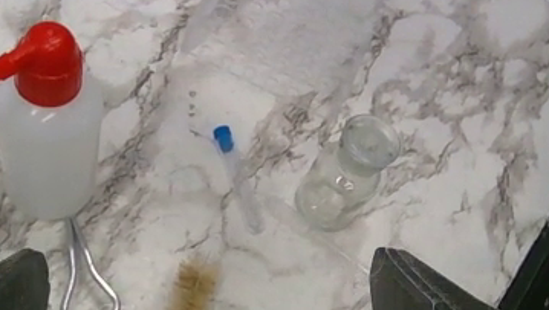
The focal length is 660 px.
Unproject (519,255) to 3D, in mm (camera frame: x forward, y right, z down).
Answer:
(511, 186, 78)

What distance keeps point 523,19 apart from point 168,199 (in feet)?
1.35

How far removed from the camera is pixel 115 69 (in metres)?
0.49

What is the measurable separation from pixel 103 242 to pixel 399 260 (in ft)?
1.05

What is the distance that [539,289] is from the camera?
0.49m

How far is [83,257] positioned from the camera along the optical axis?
16.19 inches

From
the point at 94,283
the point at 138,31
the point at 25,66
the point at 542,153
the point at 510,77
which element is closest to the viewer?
the point at 25,66

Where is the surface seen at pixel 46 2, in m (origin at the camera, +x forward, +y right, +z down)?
(0.511, -0.178, -0.119)

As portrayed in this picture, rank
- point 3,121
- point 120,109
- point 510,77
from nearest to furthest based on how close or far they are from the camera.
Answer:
point 3,121 → point 120,109 → point 510,77

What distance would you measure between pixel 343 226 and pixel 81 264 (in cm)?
18.2

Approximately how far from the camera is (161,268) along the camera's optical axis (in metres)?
0.42

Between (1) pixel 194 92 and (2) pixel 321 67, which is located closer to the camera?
(1) pixel 194 92

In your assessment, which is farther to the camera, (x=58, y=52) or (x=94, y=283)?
(x=94, y=283)

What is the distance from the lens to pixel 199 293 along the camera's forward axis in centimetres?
41.8

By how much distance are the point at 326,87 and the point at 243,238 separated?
158mm

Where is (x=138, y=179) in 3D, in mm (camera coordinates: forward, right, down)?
(454, -94, 17)

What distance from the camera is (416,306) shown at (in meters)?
0.12

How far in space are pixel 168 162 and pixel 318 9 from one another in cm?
21.3

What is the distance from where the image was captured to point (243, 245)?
0.45m

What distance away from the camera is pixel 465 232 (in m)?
0.51

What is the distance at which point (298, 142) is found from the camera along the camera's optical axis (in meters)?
0.51

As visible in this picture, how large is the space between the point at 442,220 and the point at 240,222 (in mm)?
159

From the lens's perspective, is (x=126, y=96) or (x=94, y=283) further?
(x=126, y=96)
